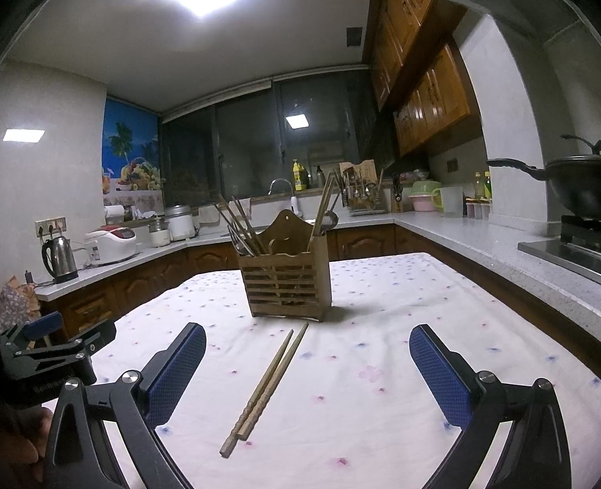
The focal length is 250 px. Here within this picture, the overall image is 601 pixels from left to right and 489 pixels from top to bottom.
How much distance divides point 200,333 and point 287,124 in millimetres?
2316

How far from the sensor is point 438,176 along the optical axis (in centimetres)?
175.7

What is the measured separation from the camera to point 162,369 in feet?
0.224

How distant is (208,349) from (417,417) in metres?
0.297

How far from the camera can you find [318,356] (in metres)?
0.288

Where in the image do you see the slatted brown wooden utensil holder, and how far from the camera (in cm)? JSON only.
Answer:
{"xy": [286, 285], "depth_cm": 40.0}

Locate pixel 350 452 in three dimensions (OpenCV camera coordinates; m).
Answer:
(0.038, 0.163, 0.138)

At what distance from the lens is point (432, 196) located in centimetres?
153.1

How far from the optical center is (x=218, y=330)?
15.31 inches

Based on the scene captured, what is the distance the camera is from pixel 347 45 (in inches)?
61.29

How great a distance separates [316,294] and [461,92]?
1017mm

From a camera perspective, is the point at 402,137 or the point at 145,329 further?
the point at 402,137

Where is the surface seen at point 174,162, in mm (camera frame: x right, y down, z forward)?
(-1369, -902, 2311)

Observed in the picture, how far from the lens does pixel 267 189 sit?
86.35 inches

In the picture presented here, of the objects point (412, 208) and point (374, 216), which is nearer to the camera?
point (374, 216)

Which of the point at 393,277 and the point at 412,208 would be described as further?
the point at 412,208

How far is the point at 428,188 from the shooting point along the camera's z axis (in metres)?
1.604

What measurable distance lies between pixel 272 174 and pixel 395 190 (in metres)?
1.102
